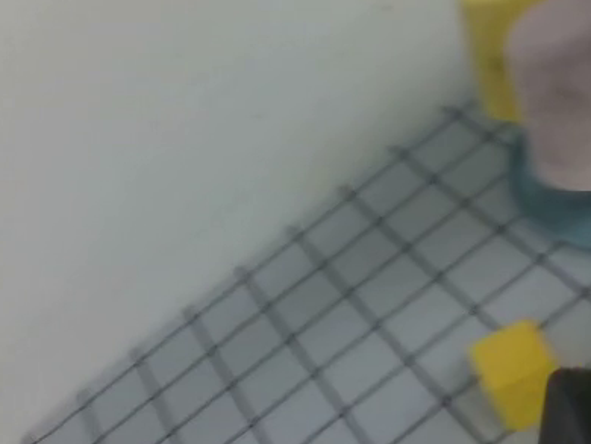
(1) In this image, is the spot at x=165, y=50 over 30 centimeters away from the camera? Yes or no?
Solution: yes
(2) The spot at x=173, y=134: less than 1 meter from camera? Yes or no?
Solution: yes
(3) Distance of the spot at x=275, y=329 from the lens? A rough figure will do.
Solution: 66 centimeters
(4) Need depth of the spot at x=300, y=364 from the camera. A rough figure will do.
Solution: 62 centimeters
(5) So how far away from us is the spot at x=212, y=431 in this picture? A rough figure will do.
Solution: 62 centimeters
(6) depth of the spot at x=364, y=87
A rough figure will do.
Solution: 71 centimeters
